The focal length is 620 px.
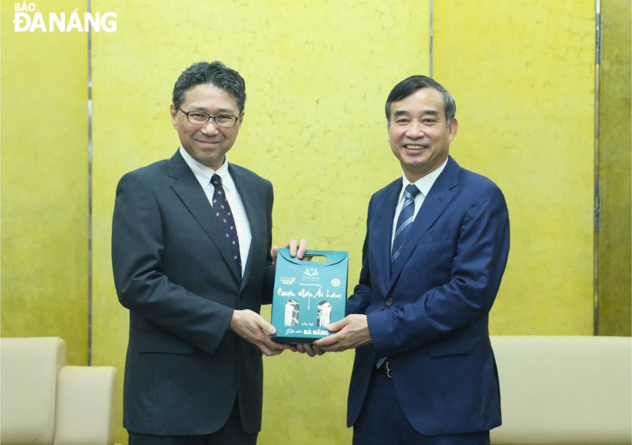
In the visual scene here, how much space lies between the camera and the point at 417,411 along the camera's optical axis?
1.90 meters

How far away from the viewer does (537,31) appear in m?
3.51

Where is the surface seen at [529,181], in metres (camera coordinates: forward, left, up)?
(3.53, -1.22, 0.24)

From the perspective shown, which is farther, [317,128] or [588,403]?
[317,128]

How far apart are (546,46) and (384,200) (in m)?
1.89

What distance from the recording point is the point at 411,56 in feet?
11.1

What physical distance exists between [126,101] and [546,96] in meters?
2.32

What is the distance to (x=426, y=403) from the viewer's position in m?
1.90

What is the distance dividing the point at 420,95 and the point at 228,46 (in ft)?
5.10

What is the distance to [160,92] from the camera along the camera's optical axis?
328cm

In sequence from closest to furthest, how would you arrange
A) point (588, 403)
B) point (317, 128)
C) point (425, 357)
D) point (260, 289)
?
point (425, 357)
point (260, 289)
point (588, 403)
point (317, 128)

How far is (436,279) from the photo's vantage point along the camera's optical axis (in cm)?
198

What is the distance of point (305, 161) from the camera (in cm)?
340

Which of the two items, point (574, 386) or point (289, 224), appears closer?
point (574, 386)

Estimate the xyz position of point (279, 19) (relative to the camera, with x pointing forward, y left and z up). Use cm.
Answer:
(334, 20, 110)

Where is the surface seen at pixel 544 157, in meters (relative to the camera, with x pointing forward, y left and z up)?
(3.53, -1.30, 0.37)

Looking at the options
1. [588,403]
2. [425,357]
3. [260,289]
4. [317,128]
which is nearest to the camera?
[425,357]

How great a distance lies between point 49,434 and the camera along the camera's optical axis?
2.88m

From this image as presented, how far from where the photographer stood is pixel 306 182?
3406mm

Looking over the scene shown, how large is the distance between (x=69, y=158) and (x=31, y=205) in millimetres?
344

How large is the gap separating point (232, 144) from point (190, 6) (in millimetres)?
1407

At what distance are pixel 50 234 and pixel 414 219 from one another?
242 cm

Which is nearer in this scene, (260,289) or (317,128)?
(260,289)
